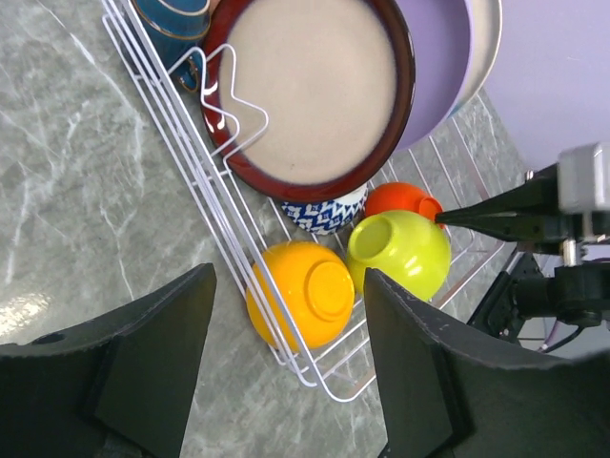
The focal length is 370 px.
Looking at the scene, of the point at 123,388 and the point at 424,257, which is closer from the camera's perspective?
the point at 123,388

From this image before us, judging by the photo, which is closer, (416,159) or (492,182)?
(416,159)

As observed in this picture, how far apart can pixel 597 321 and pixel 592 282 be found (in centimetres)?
5.2

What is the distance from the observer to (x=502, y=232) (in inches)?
12.85

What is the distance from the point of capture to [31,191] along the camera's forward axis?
0.299m

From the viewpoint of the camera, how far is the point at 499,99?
746 mm

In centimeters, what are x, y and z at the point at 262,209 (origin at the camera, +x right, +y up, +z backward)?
(-4.5, 2.4, -40.8)

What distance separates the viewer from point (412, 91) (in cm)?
27.9

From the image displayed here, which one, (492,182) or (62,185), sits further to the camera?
(492,182)

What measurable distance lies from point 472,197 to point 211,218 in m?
0.456

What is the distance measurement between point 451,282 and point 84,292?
0.470 meters

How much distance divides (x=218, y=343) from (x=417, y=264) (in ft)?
0.659

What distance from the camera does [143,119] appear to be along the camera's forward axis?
0.359 m

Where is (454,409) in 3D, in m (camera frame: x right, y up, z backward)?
(0.025, -0.030, -0.062)

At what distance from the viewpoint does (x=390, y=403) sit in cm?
10.8

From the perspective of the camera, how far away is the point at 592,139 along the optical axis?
686mm

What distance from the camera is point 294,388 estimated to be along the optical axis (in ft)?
1.265

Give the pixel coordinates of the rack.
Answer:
(205, 181)
